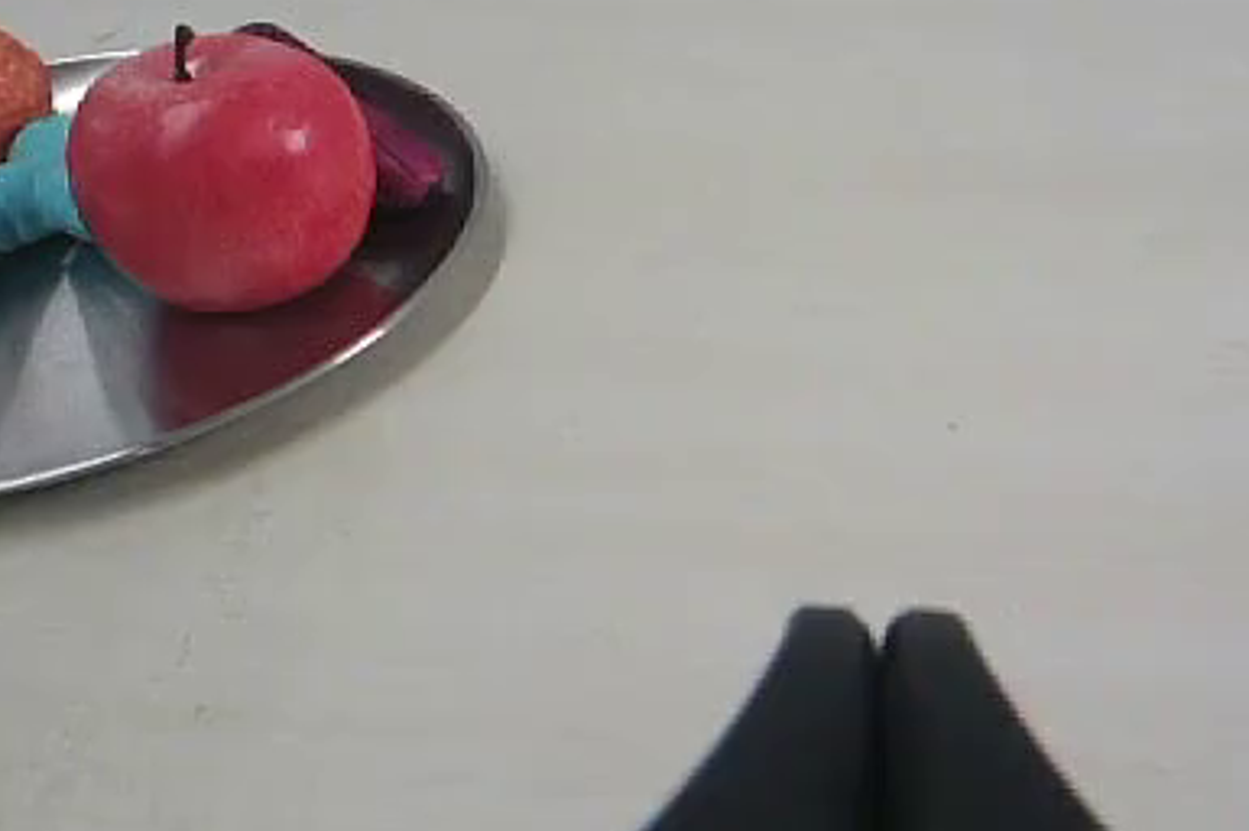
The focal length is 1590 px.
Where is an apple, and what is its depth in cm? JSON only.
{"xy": [218, 160], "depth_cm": 43.6}
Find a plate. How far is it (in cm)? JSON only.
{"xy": [34, 371], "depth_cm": 44.8}
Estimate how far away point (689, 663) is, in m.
0.357
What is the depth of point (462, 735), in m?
0.343
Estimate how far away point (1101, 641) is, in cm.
35.9
